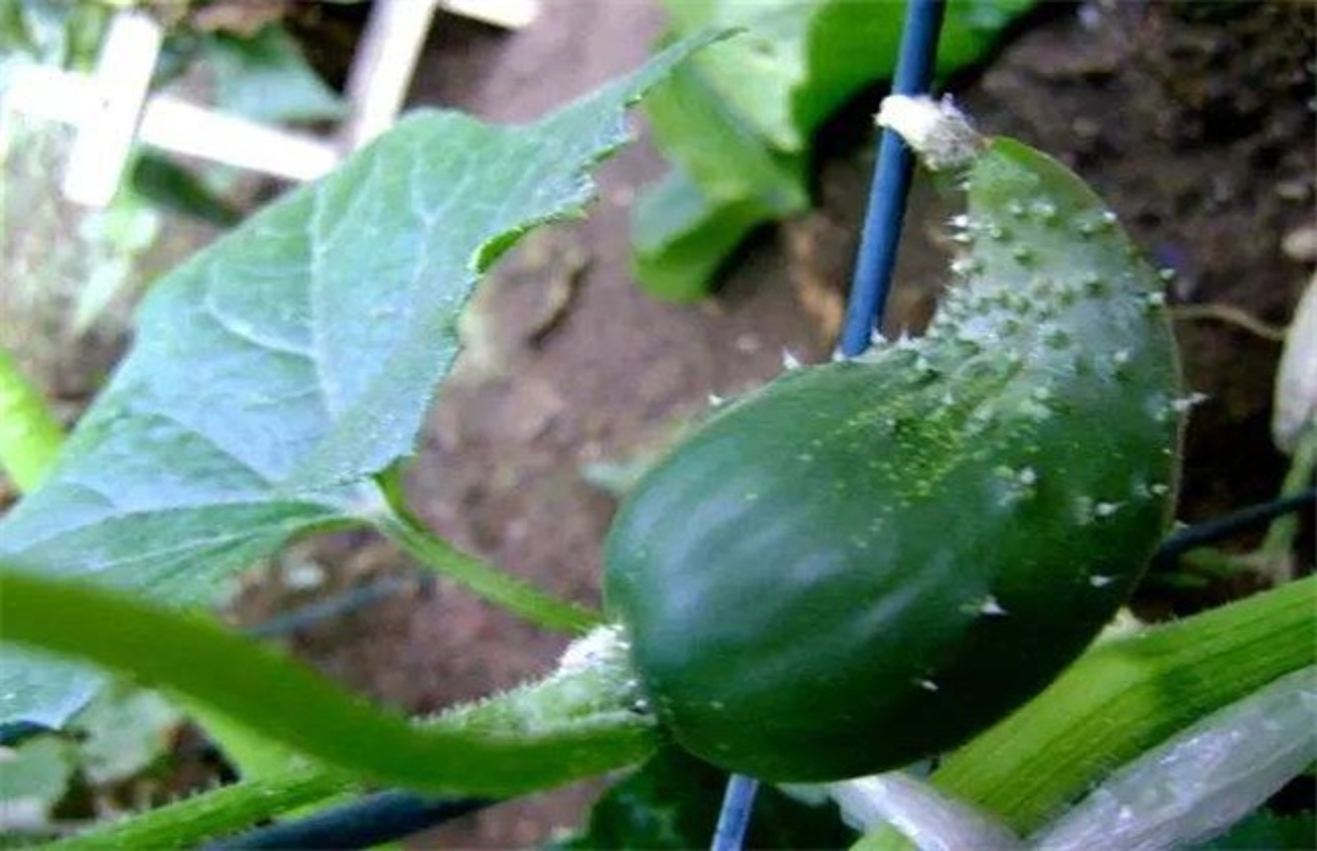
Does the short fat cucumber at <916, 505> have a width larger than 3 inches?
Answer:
no
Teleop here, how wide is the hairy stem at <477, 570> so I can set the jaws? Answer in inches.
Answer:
0.2
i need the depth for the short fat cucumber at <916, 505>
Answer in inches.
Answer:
14.0
